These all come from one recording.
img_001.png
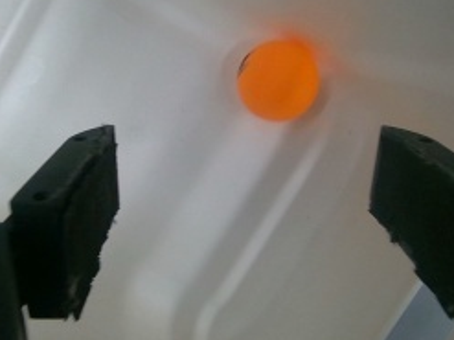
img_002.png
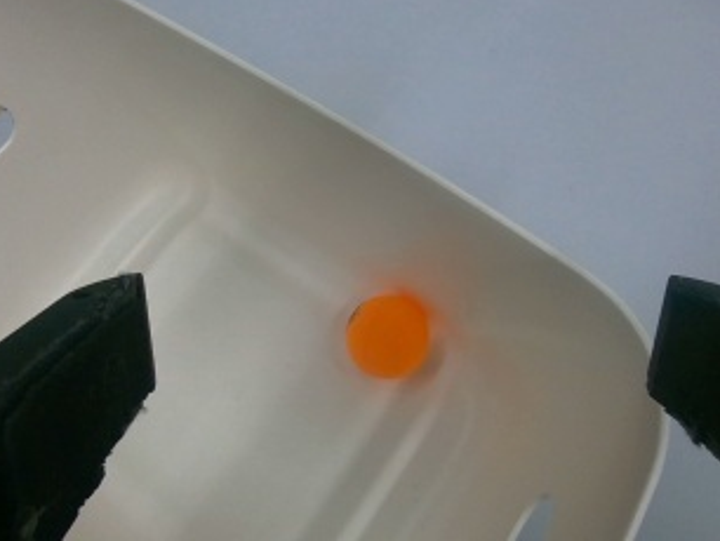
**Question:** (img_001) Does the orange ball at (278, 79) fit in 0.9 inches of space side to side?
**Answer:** No.

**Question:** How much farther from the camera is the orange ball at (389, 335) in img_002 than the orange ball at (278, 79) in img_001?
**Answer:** 1.9 inches.

